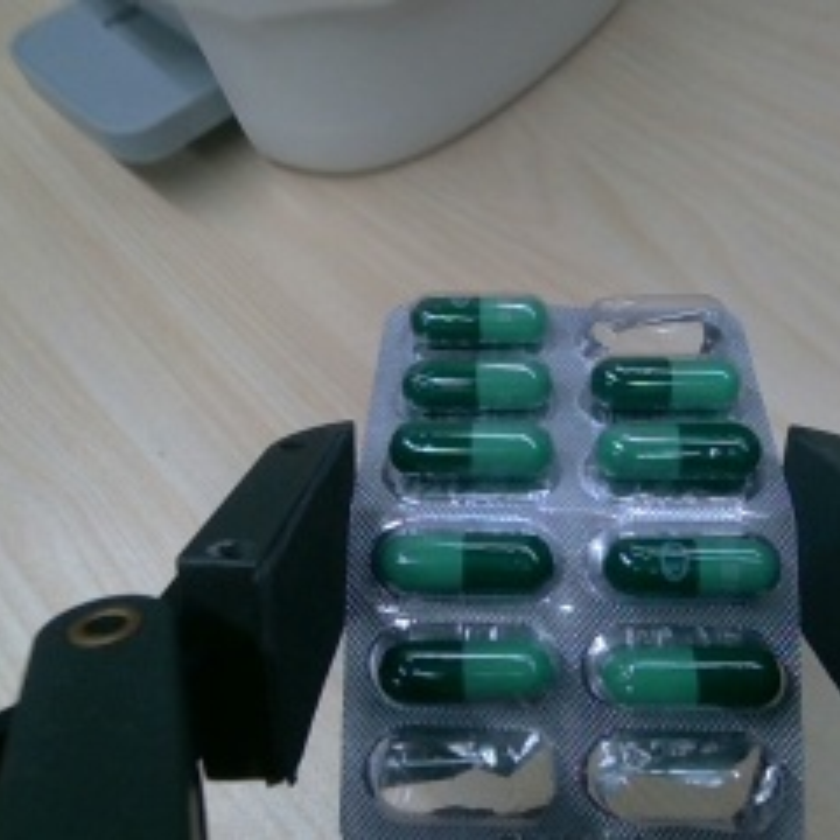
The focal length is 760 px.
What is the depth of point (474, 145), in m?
0.238
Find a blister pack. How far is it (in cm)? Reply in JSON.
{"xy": [572, 694], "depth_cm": 8.0}
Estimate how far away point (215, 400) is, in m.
0.203
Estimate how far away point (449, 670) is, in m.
0.078
